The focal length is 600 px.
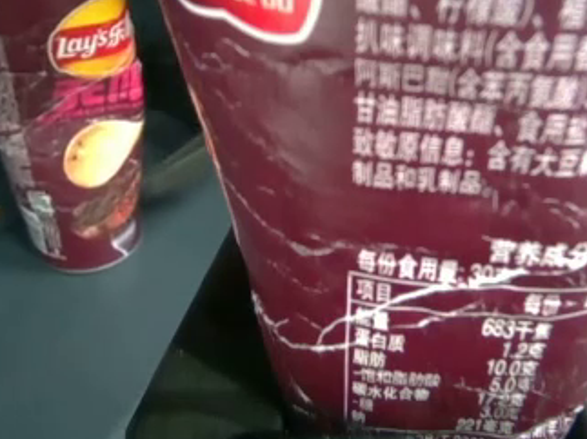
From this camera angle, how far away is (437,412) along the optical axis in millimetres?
66

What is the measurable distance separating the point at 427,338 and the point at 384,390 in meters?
0.01

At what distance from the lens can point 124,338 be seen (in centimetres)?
35.8

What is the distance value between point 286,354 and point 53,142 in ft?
0.94

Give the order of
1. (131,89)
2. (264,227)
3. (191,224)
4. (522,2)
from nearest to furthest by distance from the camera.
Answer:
(522,2)
(264,227)
(131,89)
(191,224)

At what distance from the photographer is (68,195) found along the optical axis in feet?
1.14

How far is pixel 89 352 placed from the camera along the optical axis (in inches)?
13.70

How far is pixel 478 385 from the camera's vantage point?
6.1 centimetres

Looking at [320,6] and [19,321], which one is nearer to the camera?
[320,6]

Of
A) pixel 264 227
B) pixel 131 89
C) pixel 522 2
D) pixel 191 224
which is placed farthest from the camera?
pixel 191 224

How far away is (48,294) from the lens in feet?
1.23

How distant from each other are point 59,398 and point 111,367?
0.096 feet

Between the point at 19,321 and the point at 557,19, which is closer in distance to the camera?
the point at 557,19

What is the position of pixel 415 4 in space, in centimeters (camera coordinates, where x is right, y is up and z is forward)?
(0.8, 1.4, 3.7)

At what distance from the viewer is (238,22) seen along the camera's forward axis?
0.143 feet

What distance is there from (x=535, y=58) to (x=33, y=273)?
392 millimetres

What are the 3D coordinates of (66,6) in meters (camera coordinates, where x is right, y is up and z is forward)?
(-0.101, 0.096, 0.274)

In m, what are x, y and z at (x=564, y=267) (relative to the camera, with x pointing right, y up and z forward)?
(0.023, -0.004, 0.050)

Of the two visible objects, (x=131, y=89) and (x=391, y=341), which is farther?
(x=131, y=89)

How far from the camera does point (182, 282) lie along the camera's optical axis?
39.6 cm

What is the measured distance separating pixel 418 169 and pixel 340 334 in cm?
2.2

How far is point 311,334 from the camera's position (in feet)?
0.20
